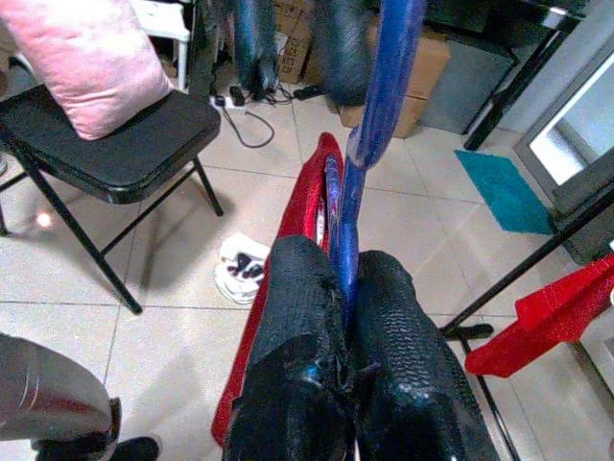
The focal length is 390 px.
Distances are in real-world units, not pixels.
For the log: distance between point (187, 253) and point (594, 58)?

1.592 metres

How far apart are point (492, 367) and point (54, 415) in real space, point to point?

0.821 metres

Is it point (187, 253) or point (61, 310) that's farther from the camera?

point (187, 253)

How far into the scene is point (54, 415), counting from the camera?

0.387 metres

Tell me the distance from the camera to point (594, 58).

1.425 metres

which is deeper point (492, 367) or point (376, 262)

point (492, 367)

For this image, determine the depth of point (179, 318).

0.946 metres

